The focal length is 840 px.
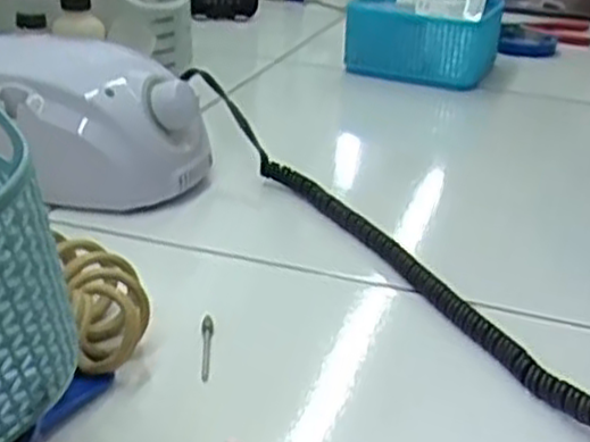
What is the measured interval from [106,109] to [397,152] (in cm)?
50.6

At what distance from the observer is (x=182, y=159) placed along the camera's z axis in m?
0.502

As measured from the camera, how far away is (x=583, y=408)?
32.0 centimetres

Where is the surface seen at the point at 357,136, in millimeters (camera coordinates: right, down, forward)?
(68, -92, 913)

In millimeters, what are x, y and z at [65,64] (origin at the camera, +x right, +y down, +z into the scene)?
(-135, -93, 504)

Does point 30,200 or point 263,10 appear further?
point 263,10

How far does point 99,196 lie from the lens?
48.2 centimetres

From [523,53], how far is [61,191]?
55.8cm

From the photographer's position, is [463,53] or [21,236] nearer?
[21,236]

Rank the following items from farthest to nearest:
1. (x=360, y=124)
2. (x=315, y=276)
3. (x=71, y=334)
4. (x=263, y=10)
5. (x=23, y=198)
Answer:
(x=263, y=10) → (x=360, y=124) → (x=315, y=276) → (x=71, y=334) → (x=23, y=198)

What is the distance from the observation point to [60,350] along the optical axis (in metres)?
0.263

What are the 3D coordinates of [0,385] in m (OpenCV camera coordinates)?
(-0.083, 0.047, 0.243)

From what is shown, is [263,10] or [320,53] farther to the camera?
[320,53]

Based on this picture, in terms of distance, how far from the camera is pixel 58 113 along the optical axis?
469mm

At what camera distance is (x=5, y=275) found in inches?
9.09

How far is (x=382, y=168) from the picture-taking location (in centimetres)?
97.3

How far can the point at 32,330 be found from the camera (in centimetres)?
24.6

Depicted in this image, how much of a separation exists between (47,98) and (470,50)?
0.408 meters

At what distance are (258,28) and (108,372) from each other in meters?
0.752

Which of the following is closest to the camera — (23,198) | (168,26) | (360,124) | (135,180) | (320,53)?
(23,198)

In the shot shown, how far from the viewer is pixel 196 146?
1.682 ft

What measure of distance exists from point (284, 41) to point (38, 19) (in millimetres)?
482

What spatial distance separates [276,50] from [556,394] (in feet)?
2.624
